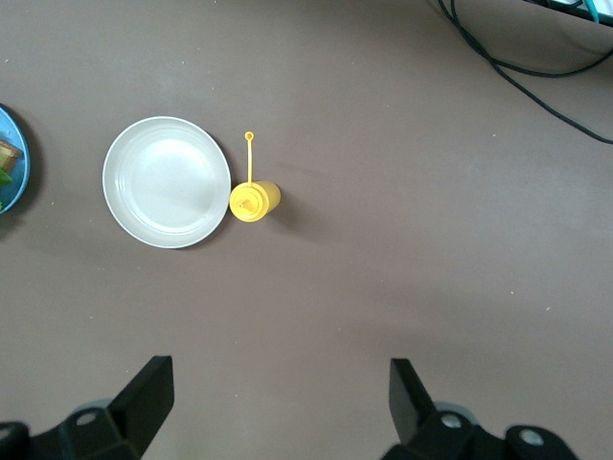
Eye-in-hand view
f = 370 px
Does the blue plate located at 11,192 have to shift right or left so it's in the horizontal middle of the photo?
right
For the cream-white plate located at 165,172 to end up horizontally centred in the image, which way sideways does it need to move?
right
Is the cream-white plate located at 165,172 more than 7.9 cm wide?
yep
